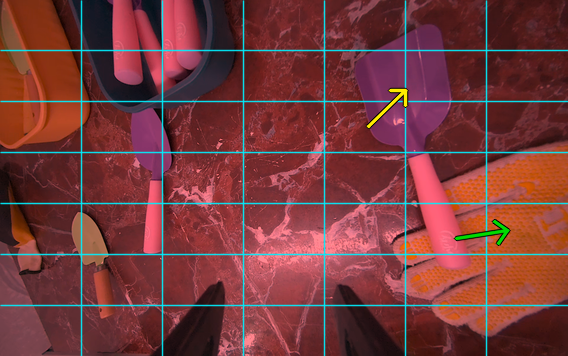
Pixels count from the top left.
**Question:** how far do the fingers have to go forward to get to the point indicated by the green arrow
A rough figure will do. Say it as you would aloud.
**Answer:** eight centimetres

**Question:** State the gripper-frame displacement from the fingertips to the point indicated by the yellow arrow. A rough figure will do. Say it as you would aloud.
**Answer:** twelve centimetres to the right, seven centimetres up, fourteen centimetres forward

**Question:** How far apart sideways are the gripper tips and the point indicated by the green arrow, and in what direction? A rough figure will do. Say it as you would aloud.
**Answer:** twenty-one centimetres to the right

